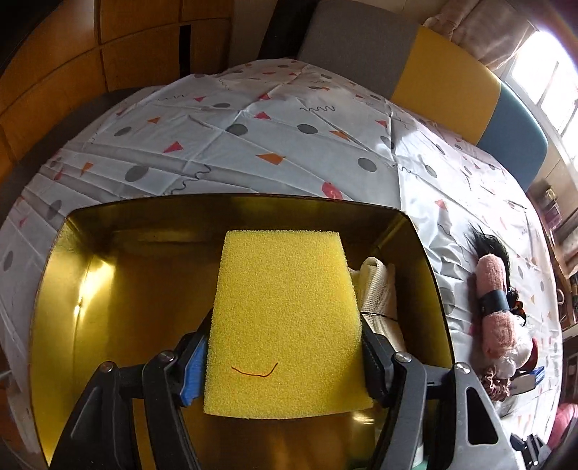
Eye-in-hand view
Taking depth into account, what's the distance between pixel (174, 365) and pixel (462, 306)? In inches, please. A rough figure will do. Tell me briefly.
Pixel (174, 365) and pixel (462, 306) are 10 in apart.

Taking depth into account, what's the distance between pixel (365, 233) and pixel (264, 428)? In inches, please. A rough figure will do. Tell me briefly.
Pixel (365, 233) and pixel (264, 428) are 6 in apart.

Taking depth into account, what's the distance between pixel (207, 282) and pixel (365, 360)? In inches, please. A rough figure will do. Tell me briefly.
Pixel (207, 282) and pixel (365, 360) are 5 in apart.

